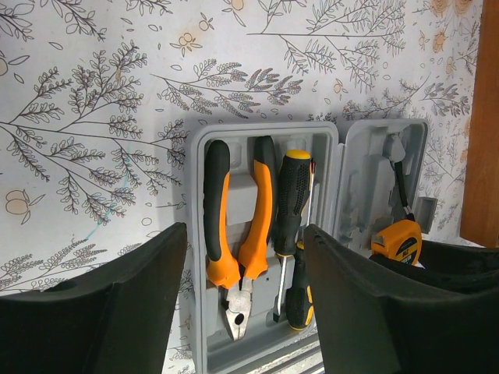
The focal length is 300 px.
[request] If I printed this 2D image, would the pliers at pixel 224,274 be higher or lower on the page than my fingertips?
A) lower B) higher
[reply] A)
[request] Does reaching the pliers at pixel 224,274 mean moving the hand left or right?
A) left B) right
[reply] A)
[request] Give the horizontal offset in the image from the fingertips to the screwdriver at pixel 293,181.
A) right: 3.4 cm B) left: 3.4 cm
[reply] A)
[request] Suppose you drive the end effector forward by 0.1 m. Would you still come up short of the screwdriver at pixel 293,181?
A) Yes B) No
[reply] B)
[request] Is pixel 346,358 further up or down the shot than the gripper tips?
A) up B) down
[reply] B)
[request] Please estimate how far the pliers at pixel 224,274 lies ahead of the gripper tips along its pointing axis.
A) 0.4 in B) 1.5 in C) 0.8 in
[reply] A)
